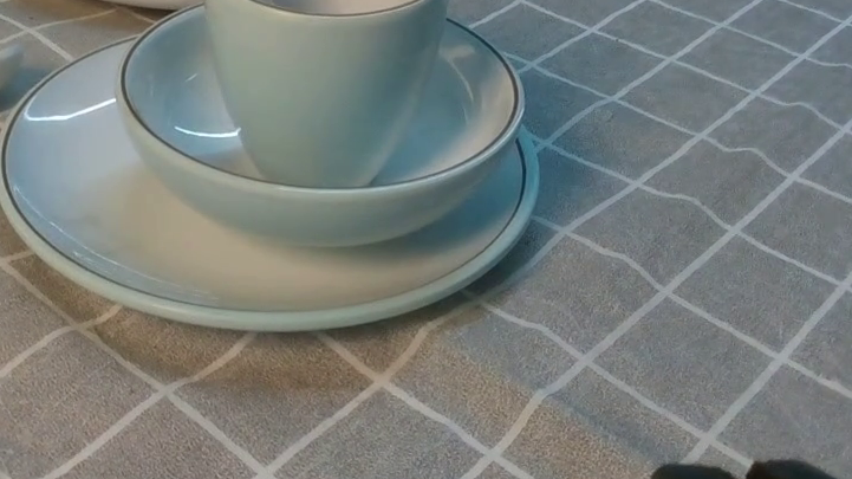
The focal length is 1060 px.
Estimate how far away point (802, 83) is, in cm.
45.4
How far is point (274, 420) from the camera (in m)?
0.293
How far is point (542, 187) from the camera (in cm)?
38.4
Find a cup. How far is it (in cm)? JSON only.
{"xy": [327, 54], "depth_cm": 29.9}
